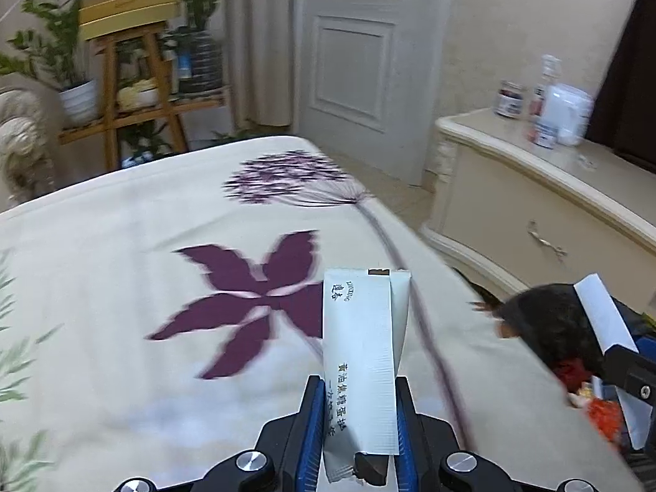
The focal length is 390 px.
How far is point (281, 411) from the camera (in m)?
0.166
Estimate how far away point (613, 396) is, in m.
0.362
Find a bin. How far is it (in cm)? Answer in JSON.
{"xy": [546, 316], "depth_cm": 38.9}
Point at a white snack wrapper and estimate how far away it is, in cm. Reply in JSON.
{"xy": [364, 352], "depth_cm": 12.3}
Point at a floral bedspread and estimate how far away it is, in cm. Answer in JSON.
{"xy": [77, 279], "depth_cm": 21.7}
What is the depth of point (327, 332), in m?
0.132
